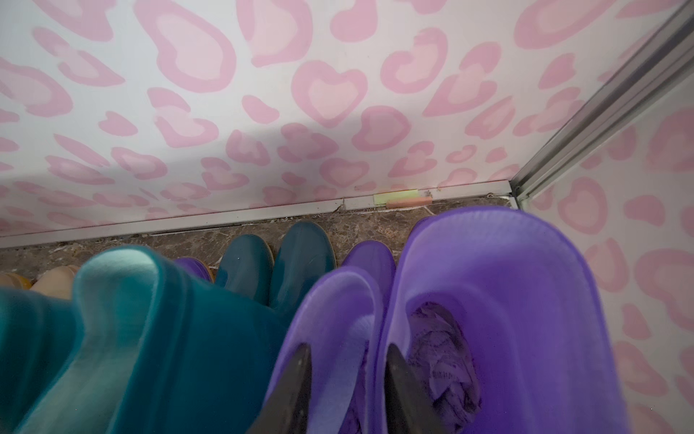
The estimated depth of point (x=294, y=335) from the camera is 9.3 cm.
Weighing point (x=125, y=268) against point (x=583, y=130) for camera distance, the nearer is point (x=125, y=268).
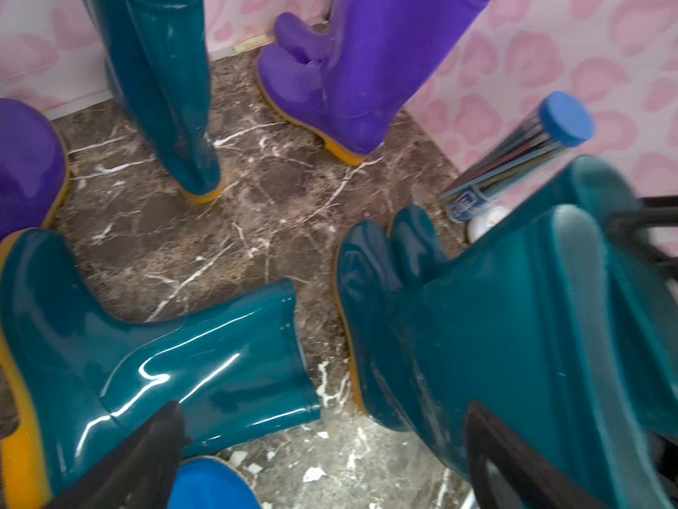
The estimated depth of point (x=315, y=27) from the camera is 58.7 cm.
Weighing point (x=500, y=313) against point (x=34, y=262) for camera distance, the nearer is point (x=500, y=313).
